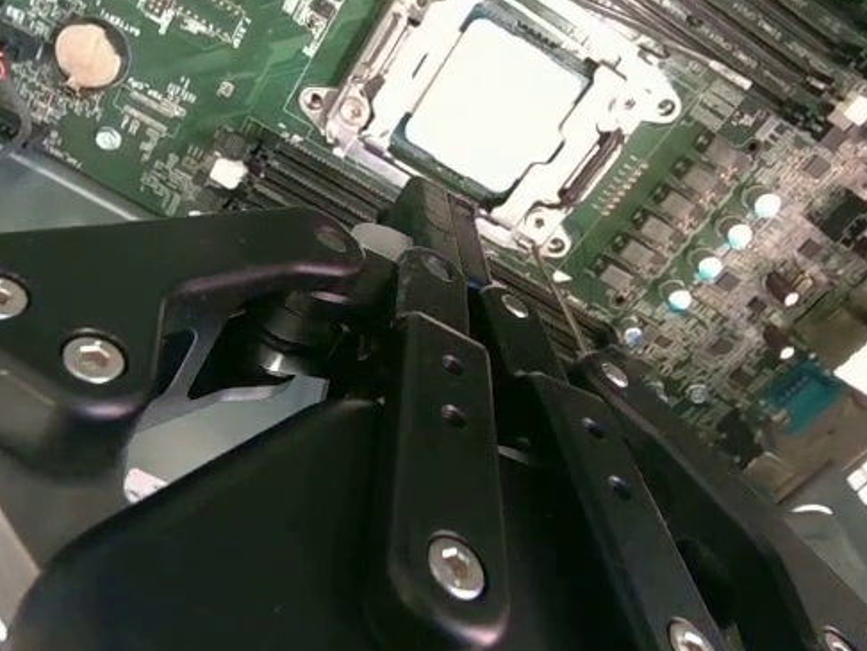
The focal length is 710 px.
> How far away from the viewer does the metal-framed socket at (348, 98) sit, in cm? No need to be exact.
around 22 centimetres
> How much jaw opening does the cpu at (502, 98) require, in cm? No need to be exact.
around 4 centimetres
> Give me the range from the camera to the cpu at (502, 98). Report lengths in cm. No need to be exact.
around 21 centimetres
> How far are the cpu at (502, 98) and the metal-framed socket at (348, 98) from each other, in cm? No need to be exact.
around 5 centimetres
